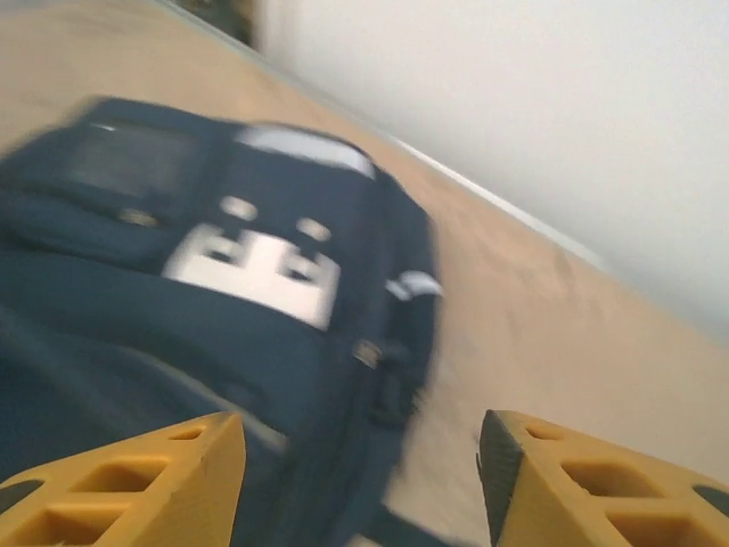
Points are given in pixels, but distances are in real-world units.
The spot at [71, 219] and the spot at [305, 206] sit about 16.8 cm from each other.
As the crow flies, the spot at [681, 267] to the spot at [330, 318] is 46.5 cm.
The spot at [71, 219] is at a depth of 31.4 cm.
The distance between the lens and the spot at [305, 206] is 36.5 cm.
